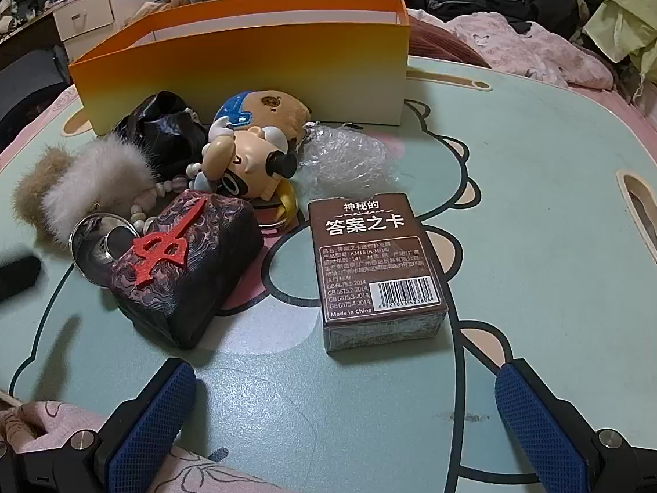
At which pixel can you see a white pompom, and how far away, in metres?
(97, 186), 0.126 m
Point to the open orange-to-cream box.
(252, 63)
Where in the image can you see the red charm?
(169, 247)
